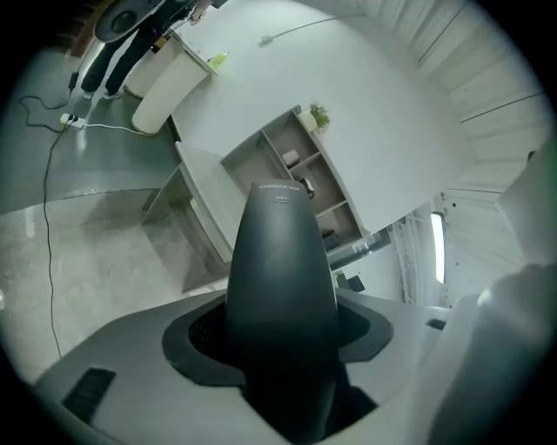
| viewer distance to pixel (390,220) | 78.0cm |
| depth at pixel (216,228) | 51.1cm |
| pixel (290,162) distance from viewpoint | 72.6cm |
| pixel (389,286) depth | 309.3cm |
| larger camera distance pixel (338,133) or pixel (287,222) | pixel (338,133) |
